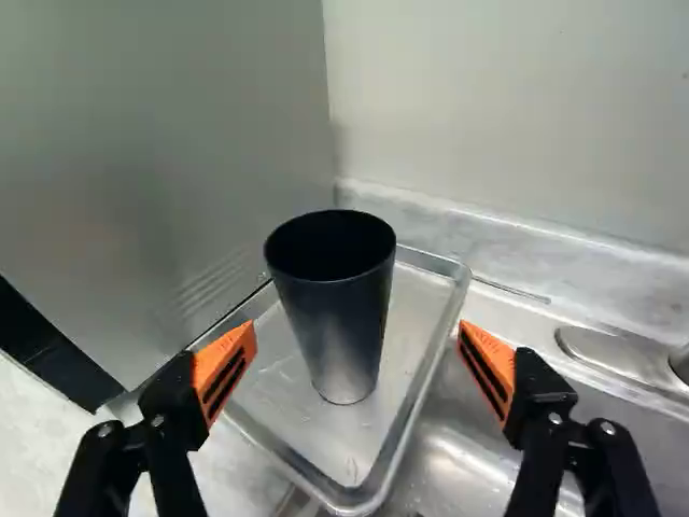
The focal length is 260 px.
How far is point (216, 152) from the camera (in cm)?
22.4
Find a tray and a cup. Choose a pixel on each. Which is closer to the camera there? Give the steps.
Tray: pixel (282, 402), depth ≈ 24.9 cm
Cup: pixel (333, 306), depth ≈ 15.3 cm
Comparison: 15.3 < 24.9
Answer: cup
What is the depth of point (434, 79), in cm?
31.6
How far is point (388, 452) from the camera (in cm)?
20.5
